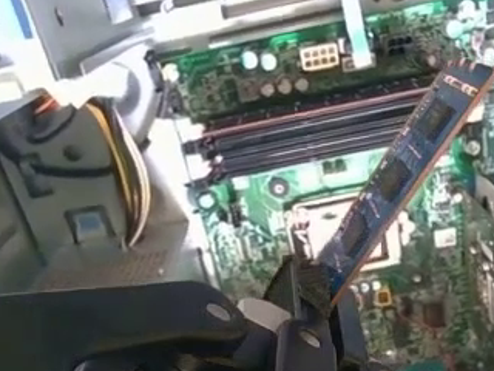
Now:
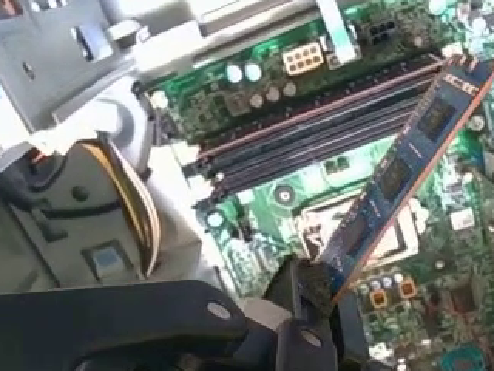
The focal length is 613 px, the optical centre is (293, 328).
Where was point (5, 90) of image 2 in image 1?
[37, 30]
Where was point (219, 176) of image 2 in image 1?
[218, 159]
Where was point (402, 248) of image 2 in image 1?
[384, 256]
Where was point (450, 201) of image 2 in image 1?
[436, 219]
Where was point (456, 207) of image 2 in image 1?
[441, 225]
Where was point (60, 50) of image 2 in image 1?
[91, 3]
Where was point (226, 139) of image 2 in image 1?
[231, 123]
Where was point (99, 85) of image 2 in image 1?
[122, 46]
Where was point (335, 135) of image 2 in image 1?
[338, 136]
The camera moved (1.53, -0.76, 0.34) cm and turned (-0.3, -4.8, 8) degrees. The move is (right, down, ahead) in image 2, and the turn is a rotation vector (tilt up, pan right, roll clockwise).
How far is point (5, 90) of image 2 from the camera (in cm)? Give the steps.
In image 1: (37, 30)
Lens distortion: small
Corrected for the turn = (37, 30) rotated by (0.3, 4.8, -8) degrees = (57, 70)
Disparity in x = 57 - 5 = 52 px
Pixels from centre = 57 - 293 = -236 px
Depth = (focal length * move right - pixels from centre * move ahead) / disparity = (613 * 1.53 - (-236) * 0.34) / 52 = (937.89 - (-80.24)) / 52 = 1018.13 / 52 = 19.6 cm
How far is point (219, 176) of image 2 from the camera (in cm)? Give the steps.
In image 1: (218, 159)
Lens distortion: small
Corrected for the turn = (218, 159) rotated by (0.3, 4.8, -8) degrees = (247, 165)
Disparity in x = 247 - 219 = 28 px
Pixels from centre = 247 - 293 = -46 px
Depth = (focal length * move right - pixels from centre * move ahead) / disparity = (613 * 1.53 - (-46) * 0.34) / 28 = (937.89 - (-15.64)) / 28 = 953.53 / 28 = 34.1 cm
